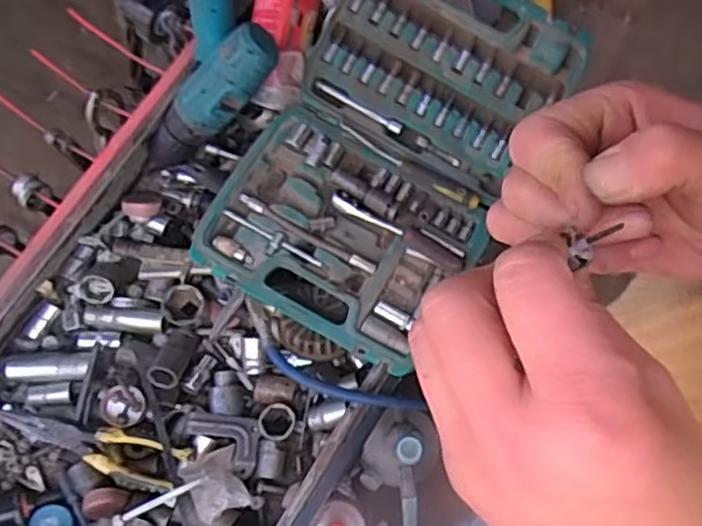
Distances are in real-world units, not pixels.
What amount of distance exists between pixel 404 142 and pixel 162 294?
0.948 feet

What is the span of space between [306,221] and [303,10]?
0.753ft

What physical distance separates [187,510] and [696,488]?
1.827ft

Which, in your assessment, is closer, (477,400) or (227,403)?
(477,400)

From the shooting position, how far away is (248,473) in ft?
2.184

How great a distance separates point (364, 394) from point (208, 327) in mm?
189

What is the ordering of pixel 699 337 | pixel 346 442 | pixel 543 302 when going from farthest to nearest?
pixel 346 442 → pixel 699 337 → pixel 543 302

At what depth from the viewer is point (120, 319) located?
704 mm

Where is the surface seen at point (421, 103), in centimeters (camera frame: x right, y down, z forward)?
(7.4, -16.0, 68.0)

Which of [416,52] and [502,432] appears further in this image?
[416,52]

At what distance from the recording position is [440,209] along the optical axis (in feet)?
2.200

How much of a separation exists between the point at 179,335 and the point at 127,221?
0.448 ft

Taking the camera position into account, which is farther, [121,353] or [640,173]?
[121,353]

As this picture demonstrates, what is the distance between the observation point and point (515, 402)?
0.170 metres

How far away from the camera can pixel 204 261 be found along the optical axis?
67.6cm

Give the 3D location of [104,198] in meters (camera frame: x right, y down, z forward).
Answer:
(-0.245, -0.063, 0.728)

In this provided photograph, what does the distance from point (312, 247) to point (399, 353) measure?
0.134 metres

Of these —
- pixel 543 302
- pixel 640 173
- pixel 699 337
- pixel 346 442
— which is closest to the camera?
pixel 543 302

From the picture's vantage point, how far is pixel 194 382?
0.698 metres

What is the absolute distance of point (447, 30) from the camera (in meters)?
0.680

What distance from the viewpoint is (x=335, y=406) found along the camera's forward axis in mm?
675

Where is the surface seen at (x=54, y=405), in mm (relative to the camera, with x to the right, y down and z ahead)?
(-284, 141, 691)

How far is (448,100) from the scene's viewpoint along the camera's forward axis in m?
0.677
